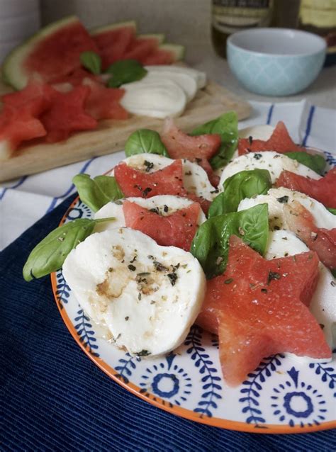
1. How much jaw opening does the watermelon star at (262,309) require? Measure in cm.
Just about 6.7 cm.
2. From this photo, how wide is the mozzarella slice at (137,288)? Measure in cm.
roughly 5.3 cm
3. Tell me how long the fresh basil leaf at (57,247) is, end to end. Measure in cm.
I'd say 5.6 cm.
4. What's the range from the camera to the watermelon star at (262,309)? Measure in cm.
38.7 cm from the camera.
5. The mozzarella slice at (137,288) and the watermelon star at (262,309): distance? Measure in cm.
~6.2 cm
